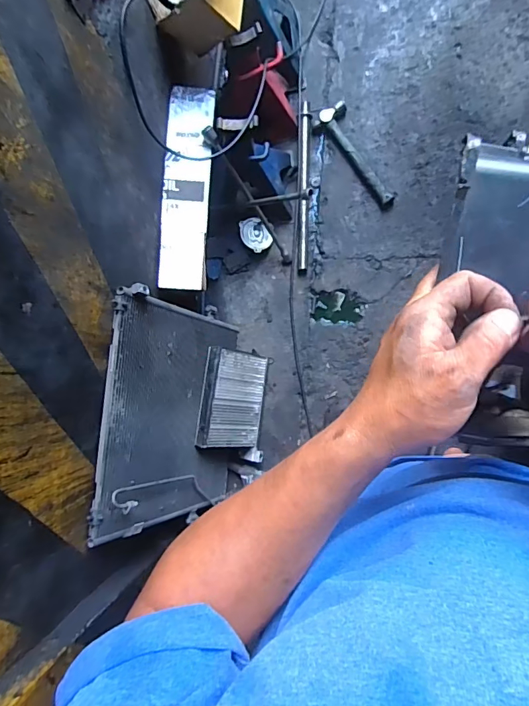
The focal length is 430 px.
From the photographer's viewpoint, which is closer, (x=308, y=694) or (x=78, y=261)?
(x=308, y=694)

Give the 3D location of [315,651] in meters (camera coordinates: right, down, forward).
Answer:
(0.027, 0.157, 0.227)

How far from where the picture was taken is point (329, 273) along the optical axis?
1.39m

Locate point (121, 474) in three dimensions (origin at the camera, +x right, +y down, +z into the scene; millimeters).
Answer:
(-312, 264, 947)

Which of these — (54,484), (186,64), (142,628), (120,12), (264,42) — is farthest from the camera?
(186,64)

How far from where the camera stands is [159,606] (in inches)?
12.12

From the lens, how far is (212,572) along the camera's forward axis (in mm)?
304

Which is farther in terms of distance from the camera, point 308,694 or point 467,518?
point 467,518

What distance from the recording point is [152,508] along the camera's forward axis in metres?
1.03

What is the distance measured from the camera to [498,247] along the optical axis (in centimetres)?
28.8

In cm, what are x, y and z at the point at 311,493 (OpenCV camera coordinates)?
(3.2, 9.5, 29.3)

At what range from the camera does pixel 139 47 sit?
96.3 cm

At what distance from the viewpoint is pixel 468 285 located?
0.899ft

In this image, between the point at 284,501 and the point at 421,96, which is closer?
the point at 284,501

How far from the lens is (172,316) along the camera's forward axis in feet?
3.58

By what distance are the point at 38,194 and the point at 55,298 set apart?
167mm

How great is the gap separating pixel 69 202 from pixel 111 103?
0.26 metres

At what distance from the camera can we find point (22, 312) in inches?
26.40

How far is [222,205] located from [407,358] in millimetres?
1213

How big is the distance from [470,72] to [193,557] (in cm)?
159.1

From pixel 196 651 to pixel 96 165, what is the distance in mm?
839

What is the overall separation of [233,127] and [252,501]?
1.00 meters

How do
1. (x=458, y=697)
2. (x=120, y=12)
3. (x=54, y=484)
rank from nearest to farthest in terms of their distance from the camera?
1. (x=458, y=697)
2. (x=54, y=484)
3. (x=120, y=12)
